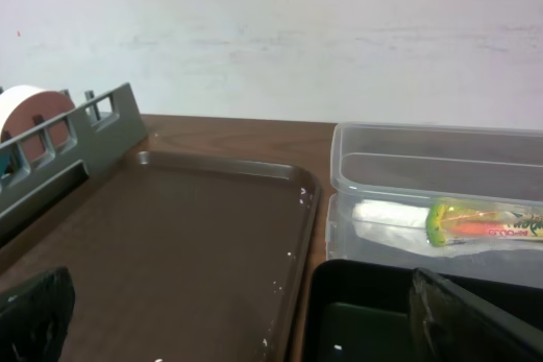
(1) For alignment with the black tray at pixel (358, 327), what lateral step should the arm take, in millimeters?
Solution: right 96 mm
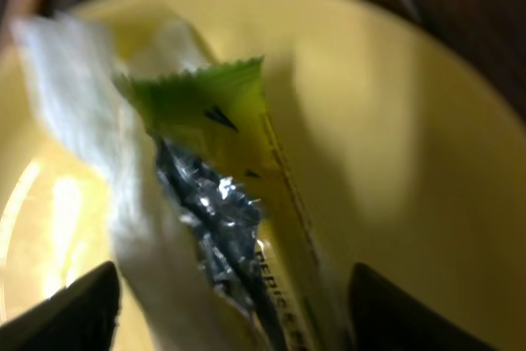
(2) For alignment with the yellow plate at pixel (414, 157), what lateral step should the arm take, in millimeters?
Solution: right 57 mm
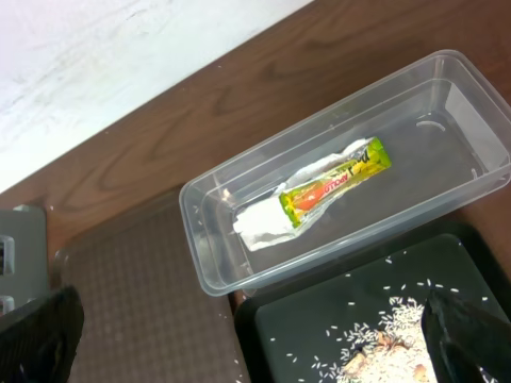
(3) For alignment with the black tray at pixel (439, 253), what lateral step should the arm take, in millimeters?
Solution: right 202 mm
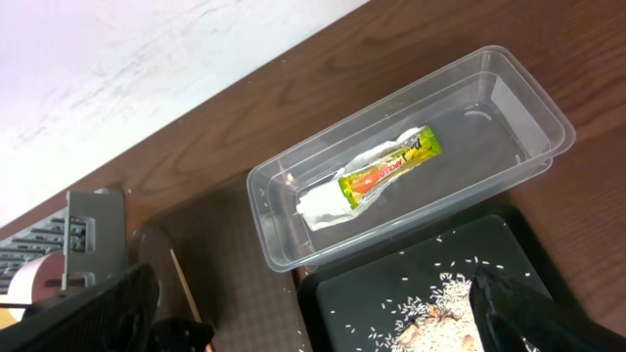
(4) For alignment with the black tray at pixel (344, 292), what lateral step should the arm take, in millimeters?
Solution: right 43 mm
